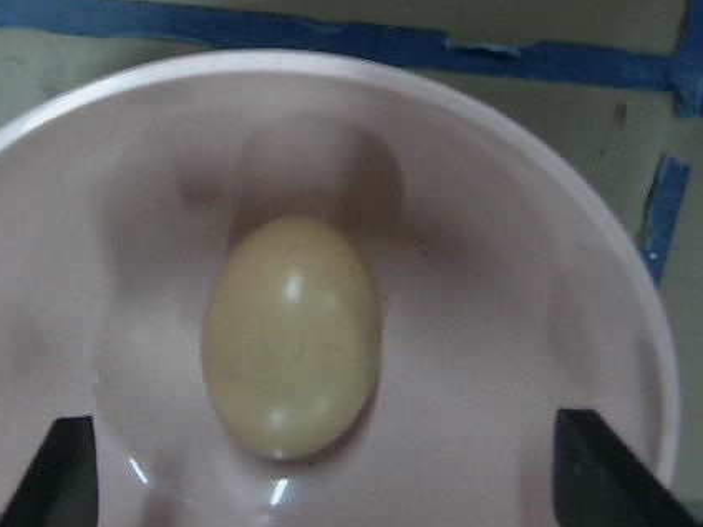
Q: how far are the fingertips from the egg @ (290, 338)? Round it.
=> 0.02 meters.
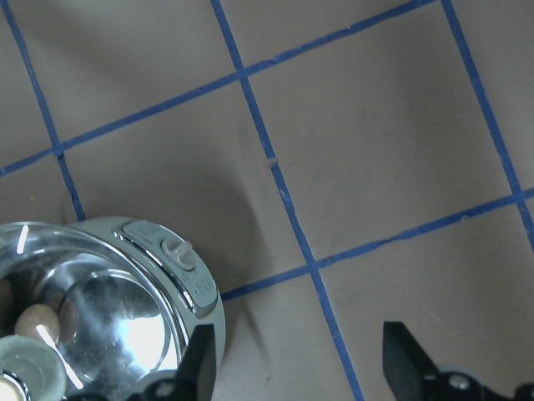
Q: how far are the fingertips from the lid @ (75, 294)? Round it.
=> 0.35 meters.
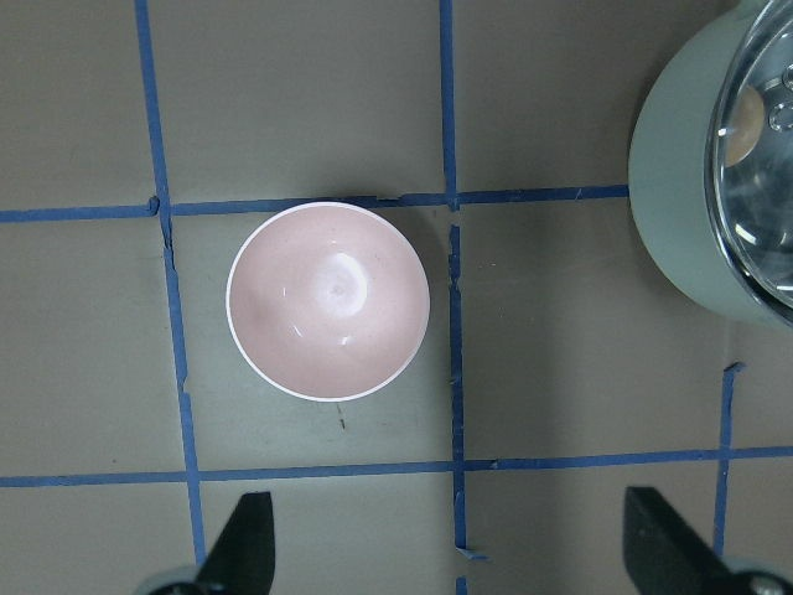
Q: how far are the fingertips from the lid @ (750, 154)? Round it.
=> 0.40 meters.
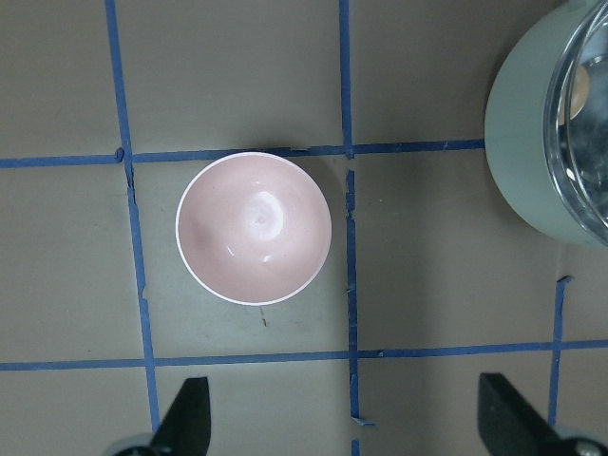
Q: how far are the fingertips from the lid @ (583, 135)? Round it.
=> 0.40 meters.
